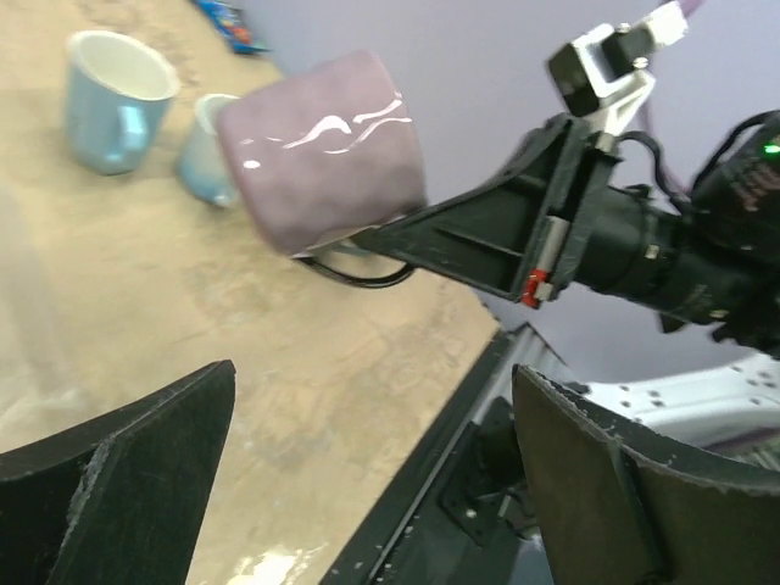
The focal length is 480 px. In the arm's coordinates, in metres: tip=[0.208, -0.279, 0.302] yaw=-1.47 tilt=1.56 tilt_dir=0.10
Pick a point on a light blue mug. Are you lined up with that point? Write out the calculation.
Light blue mug: pixel (117, 109)
Spot straight below the gripper: (156, 561)
Gap right in the picture ≈ -0.156 m
Gap up in the picture ≈ 0.307 m
Picture right, in the arm's axes = (cos(yaw), sin(yaw)) = (cos(-1.47), sin(-1.47)) = (0.101, -0.995)
Picture up, in the arm's axes = (-sin(yaw), cos(yaw)) = (0.995, 0.101)
Move = gap right × picture right + gap up × picture up = -0.156 × (0.101, -0.995) + 0.307 × (0.995, 0.101) = (0.290, 0.186) m
New position = tip + move = (0.208, -0.279) + (0.290, 0.186) = (0.498, -0.093) m
Distance to move = √(0.290² + 0.186²) = 0.345 m
Lined up (within 0.02 m)? 0.345 ≥ 0.02, so no
